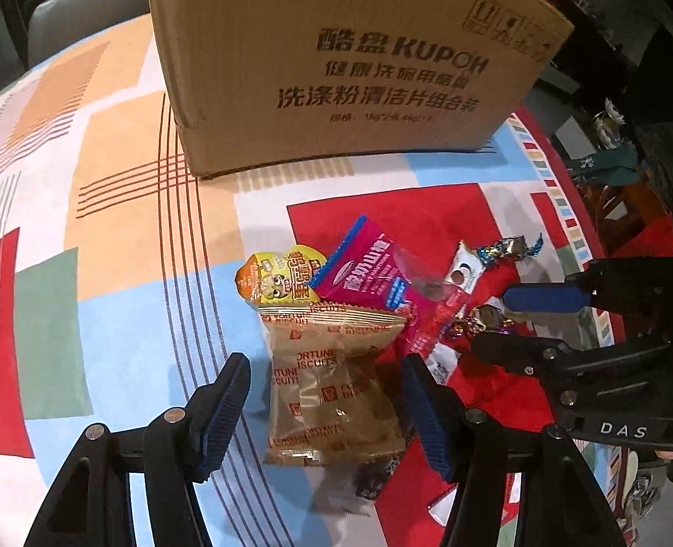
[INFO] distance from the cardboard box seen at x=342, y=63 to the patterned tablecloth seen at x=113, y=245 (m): 0.165
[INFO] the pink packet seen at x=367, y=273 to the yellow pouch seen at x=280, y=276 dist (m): 0.043
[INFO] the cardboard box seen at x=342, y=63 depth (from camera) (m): 0.114
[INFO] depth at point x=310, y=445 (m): 0.118
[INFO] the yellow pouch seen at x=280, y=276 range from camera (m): 0.141
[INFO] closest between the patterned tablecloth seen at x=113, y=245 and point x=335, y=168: patterned tablecloth seen at x=113, y=245
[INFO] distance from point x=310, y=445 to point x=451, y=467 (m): 0.077
